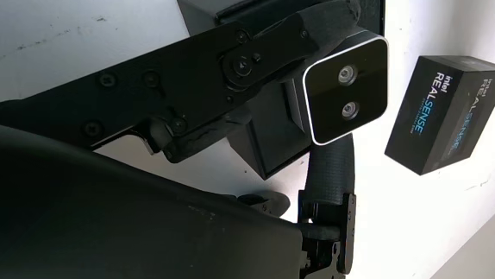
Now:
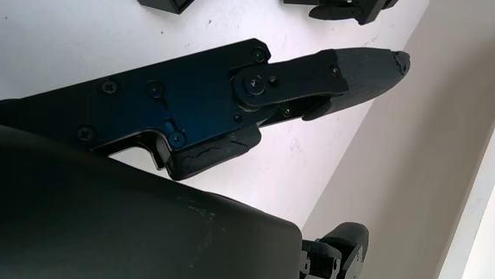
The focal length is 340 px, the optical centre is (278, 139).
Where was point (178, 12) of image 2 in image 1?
[264, 178]
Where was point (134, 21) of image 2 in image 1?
[219, 161]
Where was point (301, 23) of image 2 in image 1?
[403, 165]
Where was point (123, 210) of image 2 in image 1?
on the gripper
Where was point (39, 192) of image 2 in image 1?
on the gripper
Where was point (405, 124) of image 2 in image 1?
out of view
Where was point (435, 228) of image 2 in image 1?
out of view
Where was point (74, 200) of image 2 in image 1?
on the gripper
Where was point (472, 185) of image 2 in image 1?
out of view
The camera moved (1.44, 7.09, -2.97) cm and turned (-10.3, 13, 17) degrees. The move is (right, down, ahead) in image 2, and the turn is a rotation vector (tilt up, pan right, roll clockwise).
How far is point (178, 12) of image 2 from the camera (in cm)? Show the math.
Same point in image 1: (264, 178)
Lens distortion: small
Without the rotation = (264, 178) rotated by (10.3, -13, -17) degrees = (189, 132)
Disparity in y = 132 - 12 = 120 px
Pixels from centre = 132 - 139 = -7 px
Depth = (focal length * move down - pixels from centre * move ahead) / disparity = (340 * 7.09 - (-7) * (-2.97)) / 120 = (2410.6 - 20.79) / 120 = 2389.81 / 120 = 19.9 cm
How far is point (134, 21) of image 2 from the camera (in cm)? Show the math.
Same point in image 1: (219, 161)
Lens distortion: small
Without the rotation = (219, 161) rotated by (10.3, -13, -17) degrees = (136, 129)
Disparity in y = 129 - 21 = 108 px
Pixels from centre = 129 - 139 = -10 px
Depth = (focal length * move down - pixels from centre * move ahead) / disparity = (340 * 7.09 - (-10) * (-2.97)) / 108 = (2410.6 - 29.7) / 108 = 2380.9 / 108 = 22.0 cm
